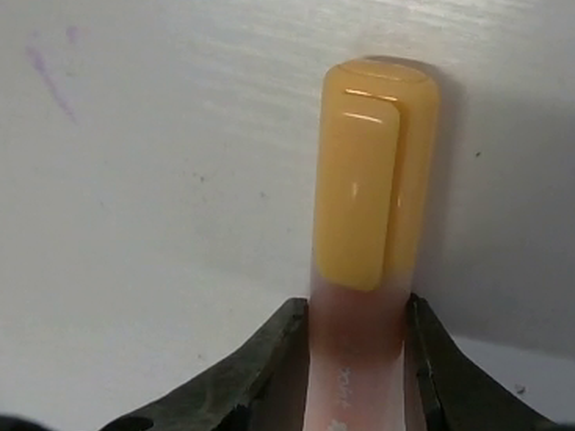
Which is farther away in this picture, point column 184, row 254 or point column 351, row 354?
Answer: Point column 184, row 254.
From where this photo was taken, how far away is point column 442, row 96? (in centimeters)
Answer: 12.4 cm.
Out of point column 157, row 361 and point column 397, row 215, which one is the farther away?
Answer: Point column 157, row 361.
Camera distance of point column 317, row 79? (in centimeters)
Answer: 13.3 cm.
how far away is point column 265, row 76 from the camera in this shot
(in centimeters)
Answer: 13.7 cm.
